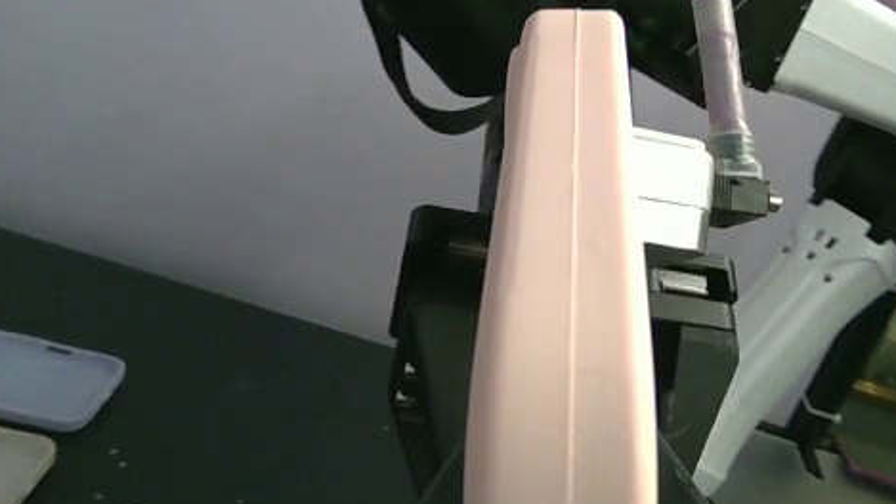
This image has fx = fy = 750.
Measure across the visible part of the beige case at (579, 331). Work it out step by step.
Physical span ≈ 1.6 cm
Edge pixels: (478, 331), (648, 331)
Span in the image = 648 − 478 = 170 px
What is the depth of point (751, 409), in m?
0.466
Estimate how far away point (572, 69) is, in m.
0.091
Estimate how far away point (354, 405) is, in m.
0.642
